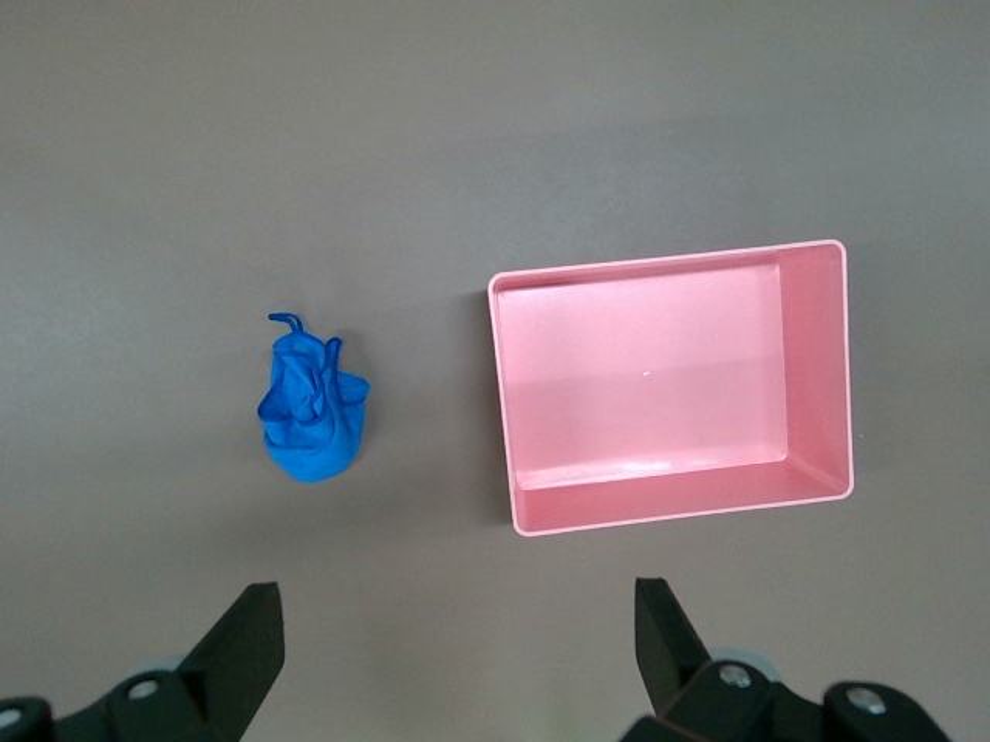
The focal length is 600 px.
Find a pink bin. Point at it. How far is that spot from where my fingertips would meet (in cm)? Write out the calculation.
Where the fingertips would meet: at (459, 591), depth ~ 16.4 cm
Pink bin: at (675, 387), depth ~ 63.5 cm
Forward = object depth - fingertip depth = 63.5 - 16.4 = 47.1 cm
Right of the fingertips ~ 19.8 cm
Down from the fingertips ~ -4.5 cm
Distance = sqrt(forward**2 + right**2 + down**2) = sqrt(47.1**2 + 19.8**2 + (-4.5)**2) = 51.3 cm
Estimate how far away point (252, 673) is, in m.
0.131
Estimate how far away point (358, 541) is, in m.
0.650
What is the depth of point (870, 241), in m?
0.624
